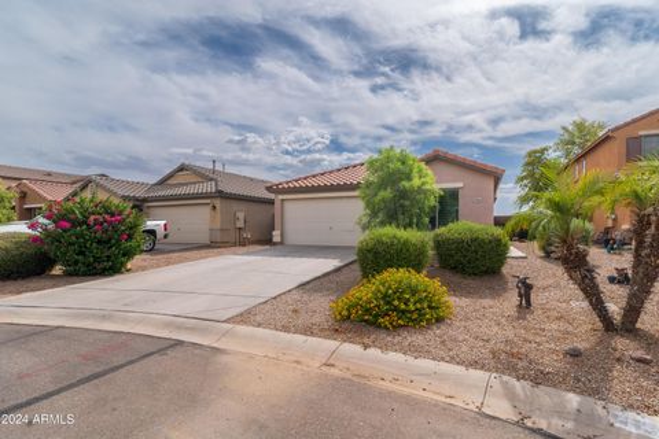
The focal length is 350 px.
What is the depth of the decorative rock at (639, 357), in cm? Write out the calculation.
Opposite edges: (629, 355), (653, 361)
Physical span: about 27.8 cm
Span in pixels = sqrt((653 - 629)^2 + (361 - 355)^2) = 25 px
Distance = focal length * physical span / span in pixels = 350 * 27.8 / 25 = 389.2 cm
